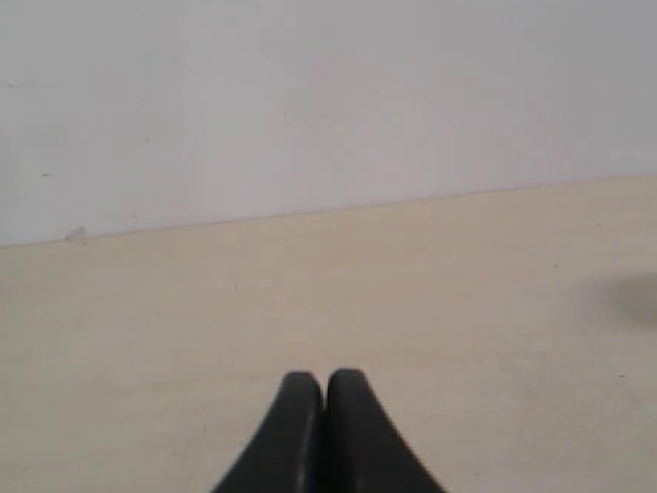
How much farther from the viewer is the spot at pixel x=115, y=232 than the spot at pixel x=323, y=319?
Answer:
17 centimetres
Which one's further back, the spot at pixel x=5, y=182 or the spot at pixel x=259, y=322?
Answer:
The spot at pixel x=5, y=182
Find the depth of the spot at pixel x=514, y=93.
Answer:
64 centimetres
